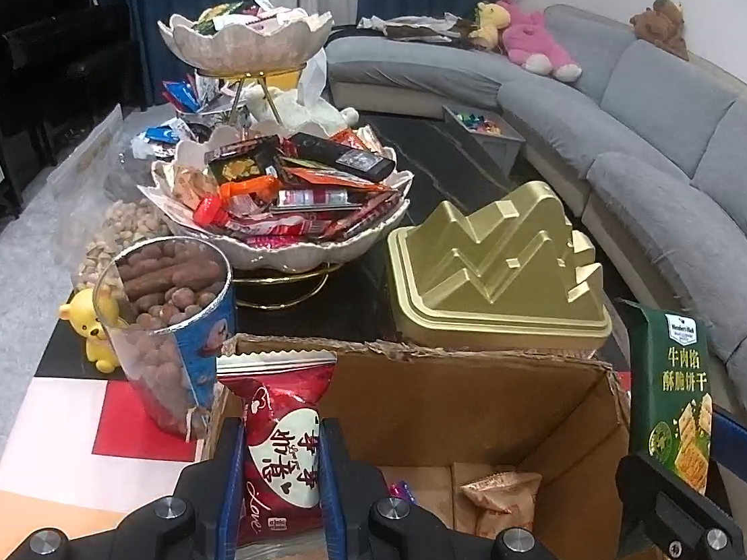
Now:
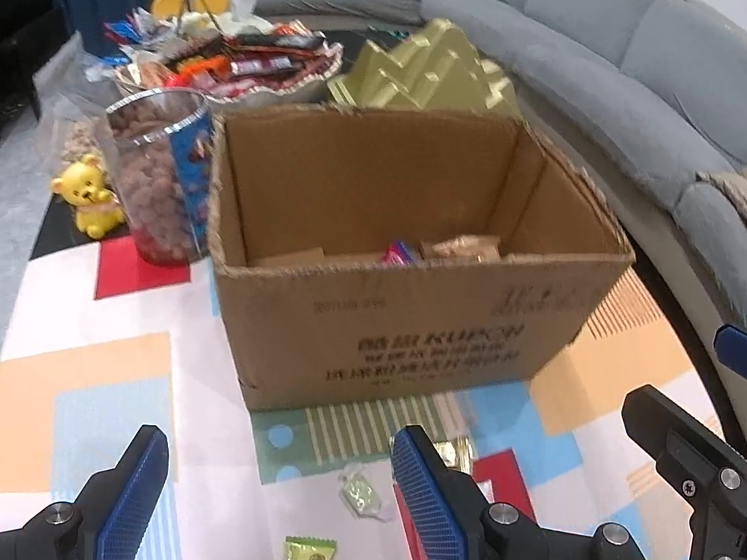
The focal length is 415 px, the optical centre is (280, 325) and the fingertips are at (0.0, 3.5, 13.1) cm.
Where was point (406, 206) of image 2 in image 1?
[446, 438]
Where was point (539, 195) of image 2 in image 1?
[599, 454]
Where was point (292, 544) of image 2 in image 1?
out of view
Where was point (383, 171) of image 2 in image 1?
[427, 410]
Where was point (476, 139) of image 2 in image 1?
[543, 385]
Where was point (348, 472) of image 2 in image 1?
out of view
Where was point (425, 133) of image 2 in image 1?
[483, 379]
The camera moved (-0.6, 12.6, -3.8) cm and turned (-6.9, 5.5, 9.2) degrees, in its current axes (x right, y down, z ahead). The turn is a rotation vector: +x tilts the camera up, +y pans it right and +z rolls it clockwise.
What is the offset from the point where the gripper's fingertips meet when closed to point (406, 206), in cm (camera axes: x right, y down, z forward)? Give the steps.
Same point in image 1: (446, 438)
Lens distortion: too large to triangulate
Depth: about 32.1 cm
Right of the camera: about 10.4 cm
Down from the camera: about -9.8 cm
From the fingertips = (right, down, depth) - fingertips = (10.4, -9.8, 32.1) - (0.0, 3.5, 13.1) = (10.4, -13.3, 19.0) cm
If I closed now, would that point be between the fingertips? no
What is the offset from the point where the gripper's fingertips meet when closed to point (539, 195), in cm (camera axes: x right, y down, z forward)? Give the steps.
Same point in image 1: (599, 454)
Lens distortion: too large to triangulate
Depth: about 25.9 cm
Right of the camera: about 19.6 cm
Down from the camera: about -9.8 cm
From the fingertips = (right, down, depth) - fingertips = (19.6, -9.8, 25.9) - (0.0, 3.5, 13.1) = (19.6, -13.3, 12.8) cm
If I closed now, would that point be between the fingertips? no
